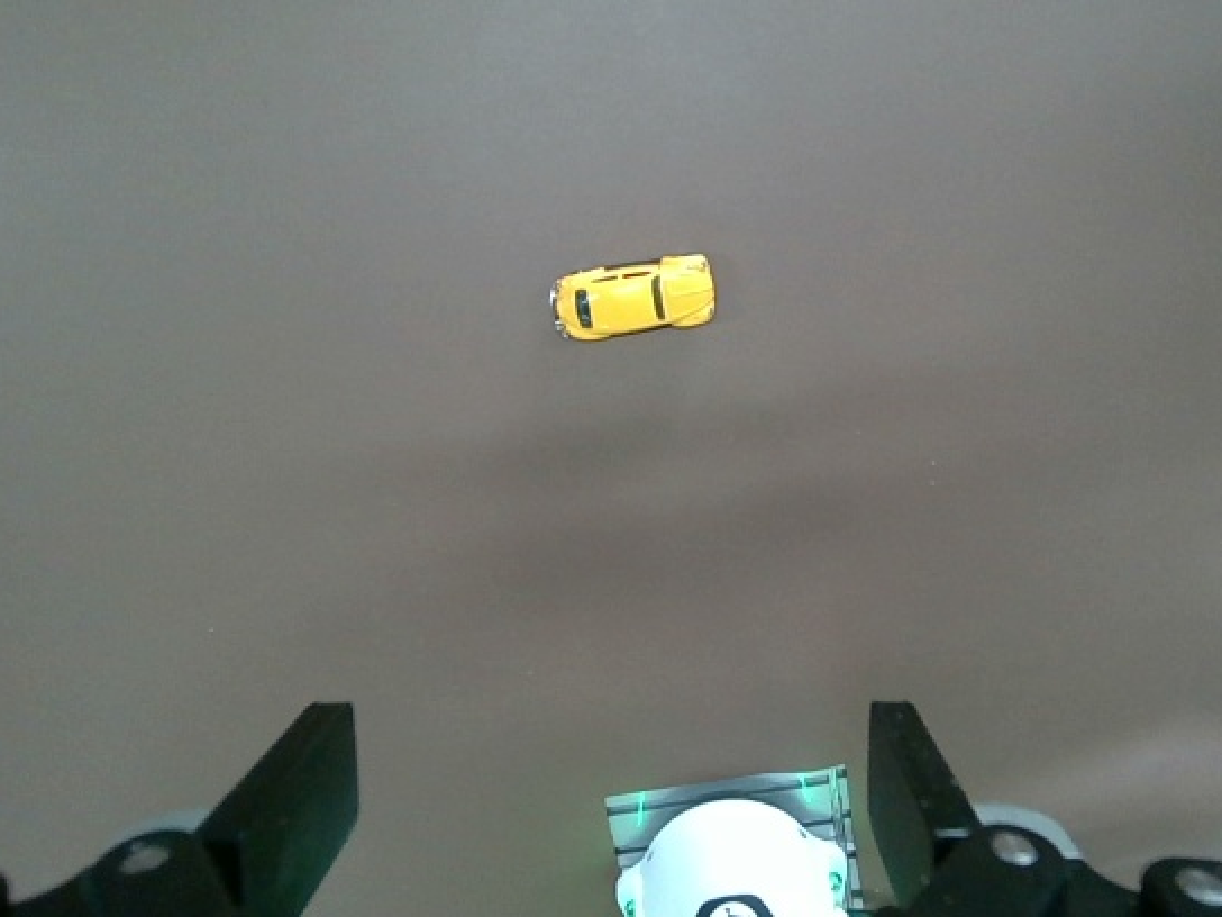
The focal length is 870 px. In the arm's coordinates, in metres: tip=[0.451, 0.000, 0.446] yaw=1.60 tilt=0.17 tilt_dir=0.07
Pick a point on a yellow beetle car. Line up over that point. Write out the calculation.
Yellow beetle car: at (609, 300)
Where the gripper would land: (648, 314)
Offset right in the picture ≈ -0.025 m
Offset up in the picture ≈ 0.011 m
Picture right, in the arm's axes = (cos(yaw), sin(yaw)) = (cos(1.60), sin(1.60)) = (-0.029, 1.000)
Picture up, in the arm's axes = (-sin(yaw), cos(yaw)) = (-1.000, -0.029)
Move = offset right · picture right + offset up · picture up = -0.025 · (-0.029, 1.000) + 0.011 · (-1.000, -0.029) = (-0.010, -0.025) m
Goal = tip + move = (0.451, 0.000) + (-0.010, -0.025) = (0.441, -0.025) m
Length of the move = √((-0.010)² + (-0.025)²) = 0.027 m
Lined up already (within 0.02 m)? 0.027 ≥ 0.02, so no
